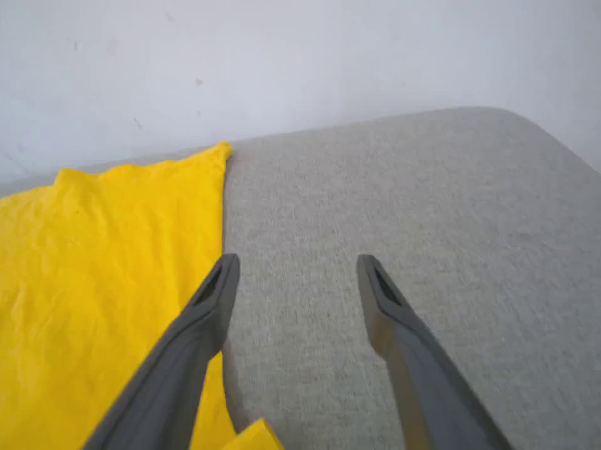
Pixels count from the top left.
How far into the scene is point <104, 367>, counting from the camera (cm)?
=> roughly 19.7 cm
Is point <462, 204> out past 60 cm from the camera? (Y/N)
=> N
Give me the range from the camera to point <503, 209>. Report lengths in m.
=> roughly 0.263 m
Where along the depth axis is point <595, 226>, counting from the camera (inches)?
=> roughly 9.6 in
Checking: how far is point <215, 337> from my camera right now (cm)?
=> roughly 8.5 cm
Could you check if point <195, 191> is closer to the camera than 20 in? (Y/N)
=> Y
